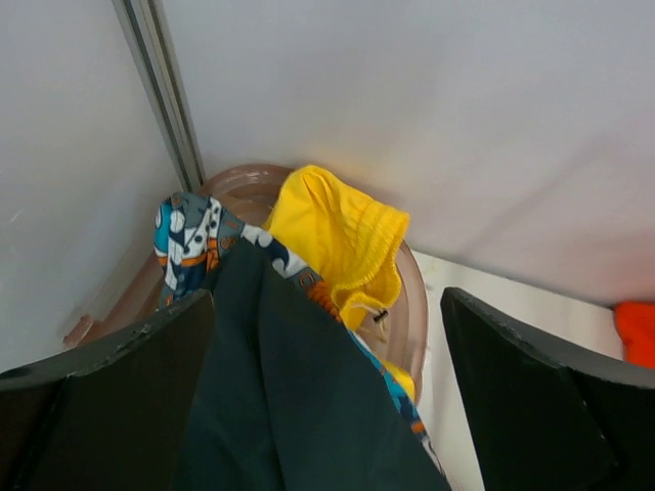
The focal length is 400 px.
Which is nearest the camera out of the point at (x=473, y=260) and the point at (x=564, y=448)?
point at (x=564, y=448)
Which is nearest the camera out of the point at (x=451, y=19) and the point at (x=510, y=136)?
point at (x=451, y=19)
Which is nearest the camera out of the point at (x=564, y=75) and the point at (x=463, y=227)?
point at (x=564, y=75)
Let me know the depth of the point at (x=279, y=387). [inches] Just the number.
14.3
